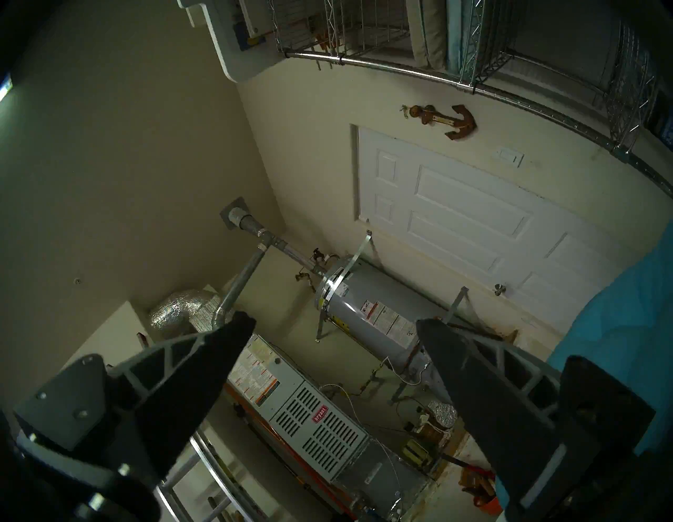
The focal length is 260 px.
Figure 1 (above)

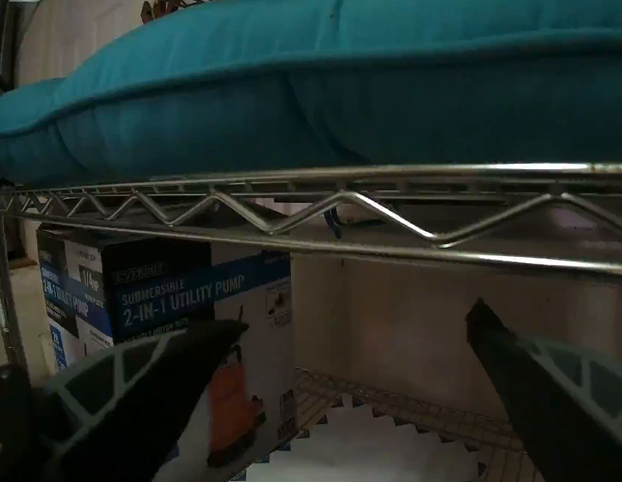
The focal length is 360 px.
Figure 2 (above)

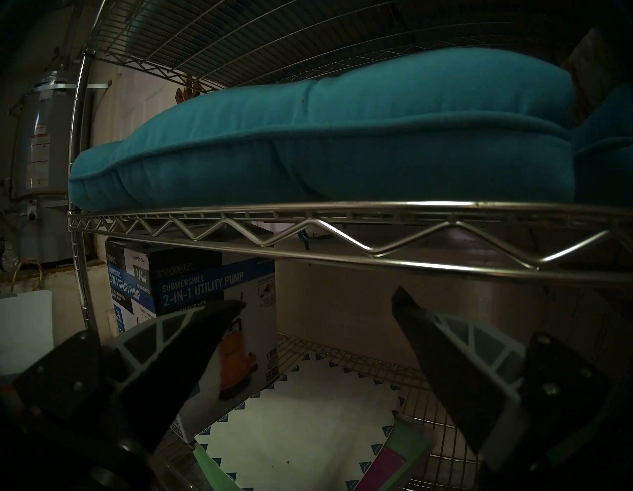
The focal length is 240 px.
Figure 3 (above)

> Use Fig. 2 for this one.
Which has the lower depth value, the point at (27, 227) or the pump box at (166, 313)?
That's the pump box at (166, 313).
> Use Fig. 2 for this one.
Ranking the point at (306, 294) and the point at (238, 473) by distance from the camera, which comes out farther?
the point at (306, 294)
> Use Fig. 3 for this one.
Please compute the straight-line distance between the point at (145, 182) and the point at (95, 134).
Somewhere around 2.21 m.
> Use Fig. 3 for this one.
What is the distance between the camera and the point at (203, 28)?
Maybe 0.39 m.
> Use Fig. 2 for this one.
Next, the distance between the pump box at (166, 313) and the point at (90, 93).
Close to 0.23 m.
